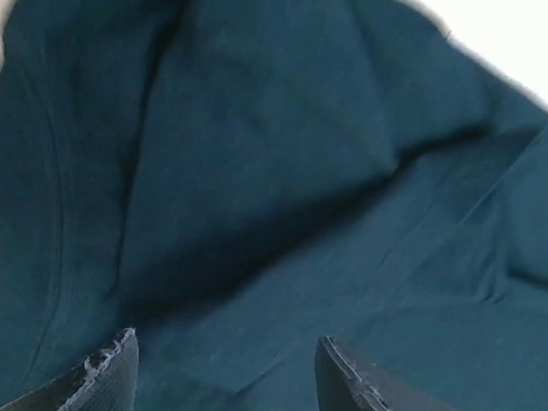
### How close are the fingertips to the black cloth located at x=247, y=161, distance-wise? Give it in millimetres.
80

